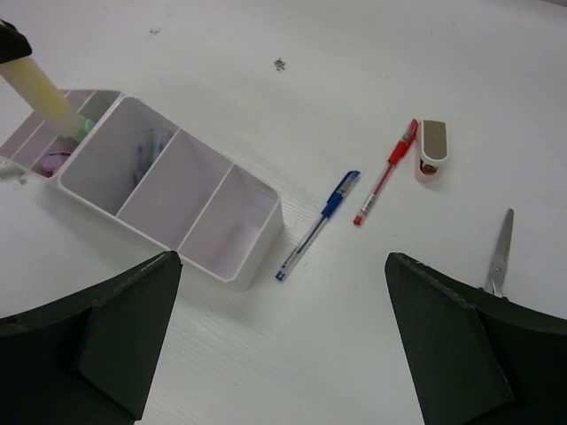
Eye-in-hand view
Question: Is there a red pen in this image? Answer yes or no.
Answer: yes

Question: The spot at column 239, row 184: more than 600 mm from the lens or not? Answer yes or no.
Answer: no

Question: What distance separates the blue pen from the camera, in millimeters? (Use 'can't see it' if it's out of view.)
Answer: I'd estimate 375 mm.

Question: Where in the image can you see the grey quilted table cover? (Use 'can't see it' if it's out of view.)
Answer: can't see it

